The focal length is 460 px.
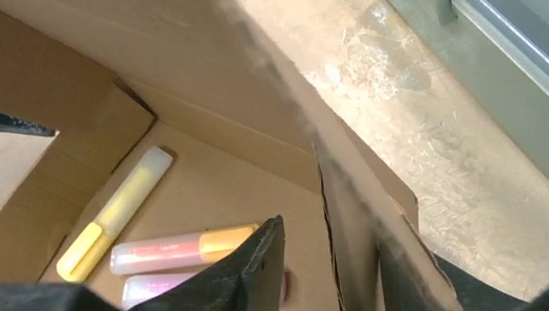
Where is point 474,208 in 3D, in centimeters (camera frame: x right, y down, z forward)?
(13.8, 3.7, 30.0)

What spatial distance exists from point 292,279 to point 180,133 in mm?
162

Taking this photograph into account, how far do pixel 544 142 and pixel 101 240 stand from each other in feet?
1.057

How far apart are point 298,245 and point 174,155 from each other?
0.449 ft

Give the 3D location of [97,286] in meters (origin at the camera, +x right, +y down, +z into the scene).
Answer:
(-0.131, 0.098, 0.368)

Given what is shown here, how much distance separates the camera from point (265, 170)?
362 mm

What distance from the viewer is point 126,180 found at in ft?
1.265

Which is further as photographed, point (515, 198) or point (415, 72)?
point (415, 72)

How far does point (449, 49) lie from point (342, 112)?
3.84 inches

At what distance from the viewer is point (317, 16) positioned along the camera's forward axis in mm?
415

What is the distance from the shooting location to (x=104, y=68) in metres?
0.342

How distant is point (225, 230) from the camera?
337 mm

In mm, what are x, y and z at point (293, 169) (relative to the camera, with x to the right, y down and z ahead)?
(14, 9, 326)

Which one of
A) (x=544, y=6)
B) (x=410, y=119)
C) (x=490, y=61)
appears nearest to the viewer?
(x=544, y=6)

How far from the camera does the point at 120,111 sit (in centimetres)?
38.1

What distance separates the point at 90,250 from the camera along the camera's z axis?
0.366 m

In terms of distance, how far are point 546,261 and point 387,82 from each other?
177mm

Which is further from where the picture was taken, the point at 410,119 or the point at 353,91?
the point at 353,91

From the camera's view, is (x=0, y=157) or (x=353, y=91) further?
(x=0, y=157)

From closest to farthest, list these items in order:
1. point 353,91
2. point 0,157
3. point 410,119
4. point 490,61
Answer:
point 490,61
point 410,119
point 353,91
point 0,157

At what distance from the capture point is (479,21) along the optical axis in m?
0.233

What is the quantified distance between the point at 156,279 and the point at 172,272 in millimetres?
12

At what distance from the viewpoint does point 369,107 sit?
1.177 ft
